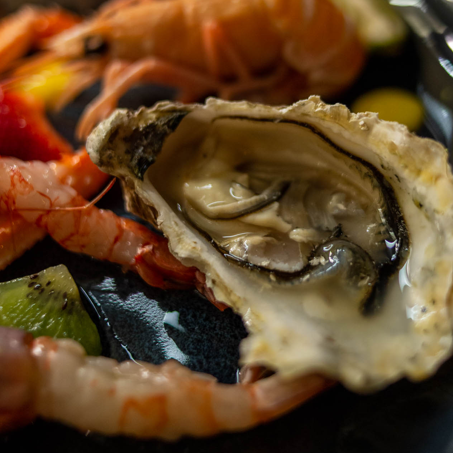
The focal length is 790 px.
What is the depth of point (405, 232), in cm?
18.3
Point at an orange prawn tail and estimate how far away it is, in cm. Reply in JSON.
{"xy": [312, 34], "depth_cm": 26.3}
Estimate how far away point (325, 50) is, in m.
0.258
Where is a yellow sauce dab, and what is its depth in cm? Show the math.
Location: (392, 106)
Edge pixels: (357, 98), (423, 113)
Span in the image = sqrt((423 - 357)**2 + (113 - 98)**2) = 68 px
Actual span ~ 2.0 cm
Distance from the camera = focal length * actual span / span in the image = 790 * 2.0 / 68 = 23.2 cm
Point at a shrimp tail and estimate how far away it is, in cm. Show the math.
Location: (171, 272)
Edge pixels: (136, 253), (227, 305)
Span in the image = sqrt((227 - 136)**2 + (305 - 253)**2) = 105 px
Actual span ~ 2.5 cm
Distance from the camera = focal length * actual span / span in the image = 790 * 2.5 / 105 = 18.8 cm
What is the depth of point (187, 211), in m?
0.195
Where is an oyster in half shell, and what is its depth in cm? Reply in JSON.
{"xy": [304, 229], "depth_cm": 19.0}
